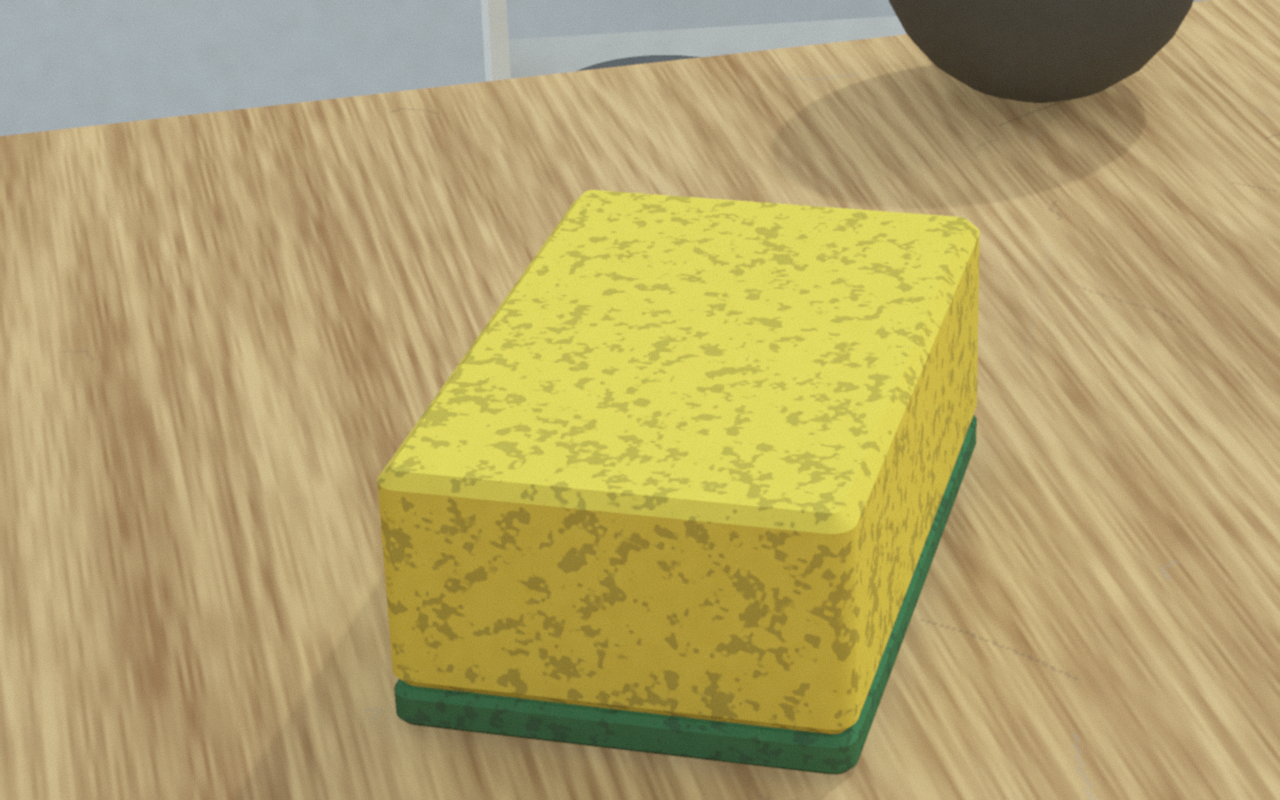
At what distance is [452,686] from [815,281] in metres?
0.09

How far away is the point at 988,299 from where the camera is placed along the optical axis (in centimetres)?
57.6

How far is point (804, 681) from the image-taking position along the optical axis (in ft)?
1.42

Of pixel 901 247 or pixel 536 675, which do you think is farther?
pixel 901 247

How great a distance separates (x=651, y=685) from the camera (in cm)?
44.0

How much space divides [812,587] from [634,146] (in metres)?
0.23

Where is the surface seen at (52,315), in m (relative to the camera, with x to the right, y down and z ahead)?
(-0.108, -0.015, 0.584)

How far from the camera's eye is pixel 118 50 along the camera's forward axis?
294.0 cm

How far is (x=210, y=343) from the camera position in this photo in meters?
0.57

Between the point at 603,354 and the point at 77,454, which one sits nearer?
the point at 603,354

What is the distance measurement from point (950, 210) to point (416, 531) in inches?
7.99

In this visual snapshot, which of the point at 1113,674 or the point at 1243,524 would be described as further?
the point at 1243,524

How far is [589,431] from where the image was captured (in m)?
0.45

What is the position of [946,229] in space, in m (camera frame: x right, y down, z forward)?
(0.048, -0.027, 0.504)

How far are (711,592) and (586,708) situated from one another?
0.03m

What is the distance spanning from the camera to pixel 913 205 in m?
0.61

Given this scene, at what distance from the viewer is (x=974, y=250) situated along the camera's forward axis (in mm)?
504
